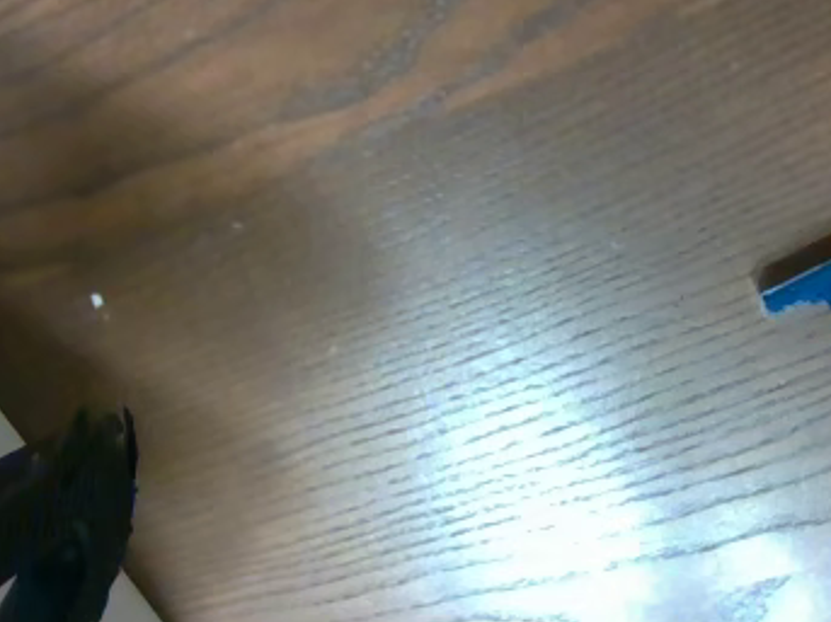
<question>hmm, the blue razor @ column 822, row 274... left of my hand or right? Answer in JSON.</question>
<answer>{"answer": "right"}</answer>
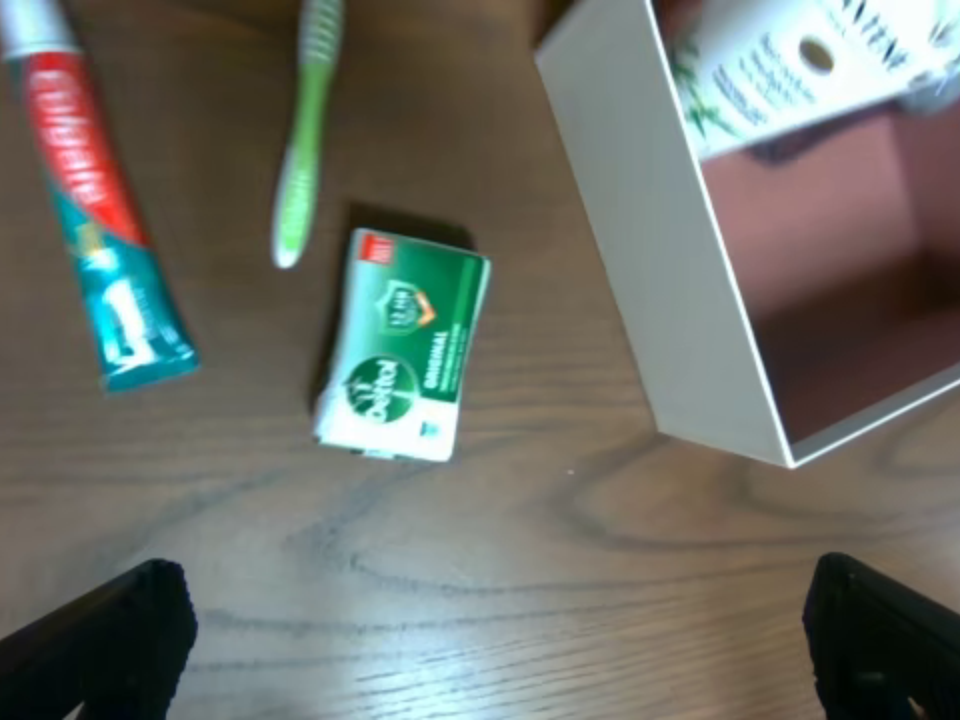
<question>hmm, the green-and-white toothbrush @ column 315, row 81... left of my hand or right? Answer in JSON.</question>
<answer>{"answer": "left"}</answer>
